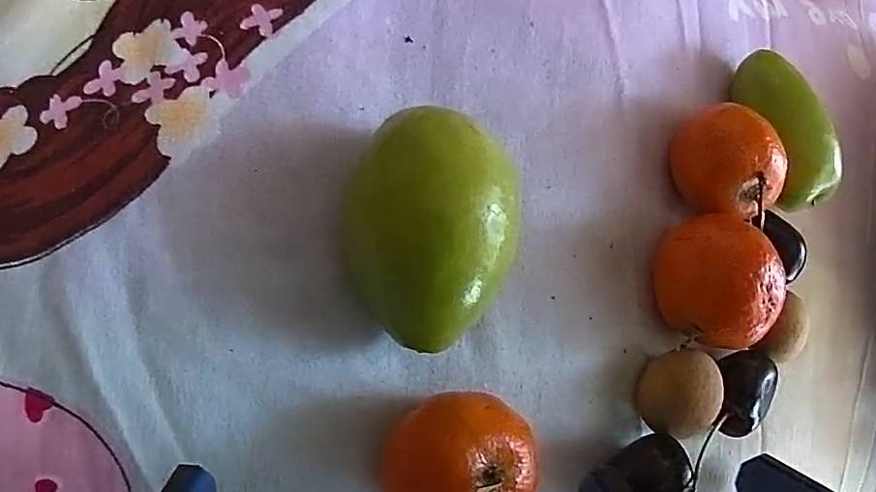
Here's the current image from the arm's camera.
Prompt: Can the hand, opened 2cm, get around the larger green fruit @ (430, 226)? Return a boolean.
Response: false

Prompt: How far is the cartoon-print cloth @ (26, 16) from where the picture was taken? Reply in plain English.
Response: Around 12.1cm.

Prompt: I want to know how far the larger green fruit @ (430, 226) is from the cartoon-print cloth @ (26, 16). Reply in plain English.
Response: About 12.2cm, straight-line.

